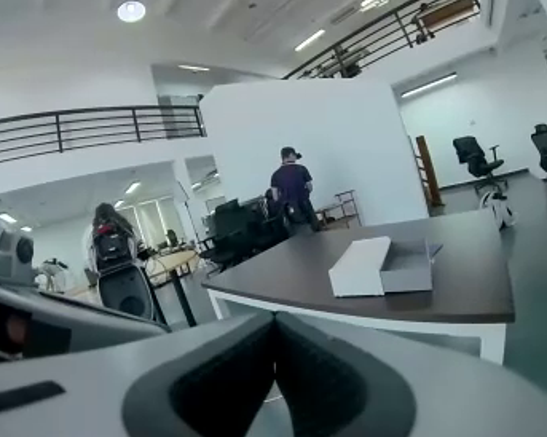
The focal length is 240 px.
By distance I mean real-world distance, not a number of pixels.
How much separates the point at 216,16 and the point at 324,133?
5563 mm

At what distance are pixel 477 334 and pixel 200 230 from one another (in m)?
4.760

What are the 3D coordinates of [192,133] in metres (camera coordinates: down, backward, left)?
(-2.105, -5.574, 2.036)

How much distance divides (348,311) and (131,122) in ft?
18.373

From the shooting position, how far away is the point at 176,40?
5305 millimetres

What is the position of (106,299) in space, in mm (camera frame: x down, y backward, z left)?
(559, -1404, 1120)

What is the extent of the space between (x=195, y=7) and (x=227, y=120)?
3983 millimetres

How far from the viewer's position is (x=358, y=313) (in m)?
0.593

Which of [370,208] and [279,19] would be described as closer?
[370,208]

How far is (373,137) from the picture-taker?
3099 mm

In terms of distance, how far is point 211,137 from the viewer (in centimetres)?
528.6

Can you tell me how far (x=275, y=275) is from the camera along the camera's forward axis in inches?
41.91

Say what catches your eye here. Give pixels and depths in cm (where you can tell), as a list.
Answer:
- person [289, 190]
- box [380, 265]: 61.7 cm

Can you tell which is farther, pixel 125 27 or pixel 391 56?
pixel 125 27

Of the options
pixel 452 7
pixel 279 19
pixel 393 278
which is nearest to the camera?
pixel 393 278

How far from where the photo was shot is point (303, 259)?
45.82 inches

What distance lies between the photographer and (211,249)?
401.1 cm

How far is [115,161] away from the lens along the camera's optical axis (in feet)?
13.756
